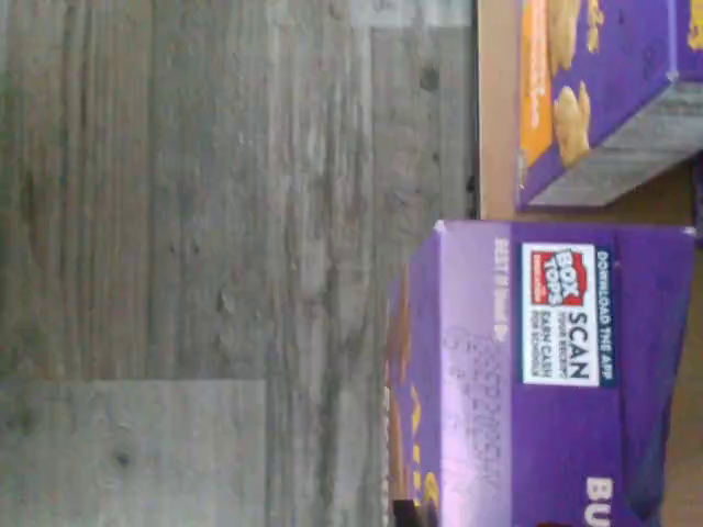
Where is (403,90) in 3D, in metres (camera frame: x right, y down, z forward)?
(0.030, -0.131, 0.470)

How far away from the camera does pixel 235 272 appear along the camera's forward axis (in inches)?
18.03

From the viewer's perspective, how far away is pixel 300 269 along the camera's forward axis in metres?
0.458

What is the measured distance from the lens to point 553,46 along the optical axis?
0.309 m

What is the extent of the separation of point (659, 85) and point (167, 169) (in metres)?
0.346

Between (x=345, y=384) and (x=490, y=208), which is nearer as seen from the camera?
(x=490, y=208)

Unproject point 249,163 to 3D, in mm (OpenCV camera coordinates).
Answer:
(-78, -79, 465)

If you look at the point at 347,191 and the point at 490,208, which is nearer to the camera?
the point at 490,208

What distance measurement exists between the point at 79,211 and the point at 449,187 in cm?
25.8

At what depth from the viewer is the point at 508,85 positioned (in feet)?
1.305

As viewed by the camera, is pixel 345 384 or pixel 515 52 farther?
pixel 345 384

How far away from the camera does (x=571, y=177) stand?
306 millimetres

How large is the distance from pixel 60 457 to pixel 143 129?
9.06 inches

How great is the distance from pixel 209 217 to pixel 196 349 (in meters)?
0.091

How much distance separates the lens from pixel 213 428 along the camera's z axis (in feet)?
1.471

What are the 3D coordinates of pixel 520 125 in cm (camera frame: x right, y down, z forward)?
(9.0, -8.5, 37.5)

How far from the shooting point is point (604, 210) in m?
0.390

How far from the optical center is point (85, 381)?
1.478 feet

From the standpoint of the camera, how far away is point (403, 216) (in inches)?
18.20

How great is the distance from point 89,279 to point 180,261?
0.063m

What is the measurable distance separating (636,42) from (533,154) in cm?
13.0
